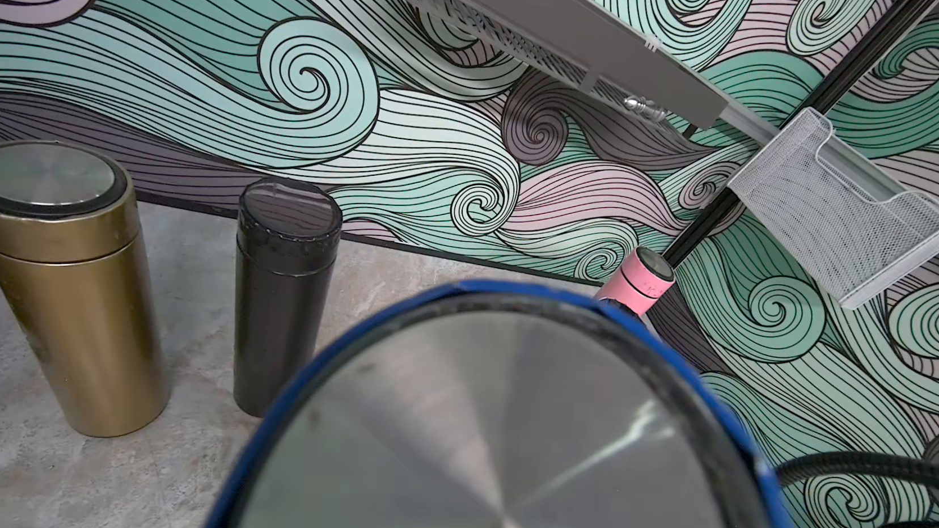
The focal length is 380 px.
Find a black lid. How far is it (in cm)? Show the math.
Position in the image: (290, 216)
Edge pixels: (281, 273), (295, 180)
Apparent span = √((295 − 281)² + (273 − 180)²) = 94 px
True span ≈ 6.5 cm
Depth = focal length × true span / apparent span = 380 × 6.5 / 94 = 26.3 cm
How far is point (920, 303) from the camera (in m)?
0.55
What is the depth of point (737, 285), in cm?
76.3
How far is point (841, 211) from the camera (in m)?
0.58
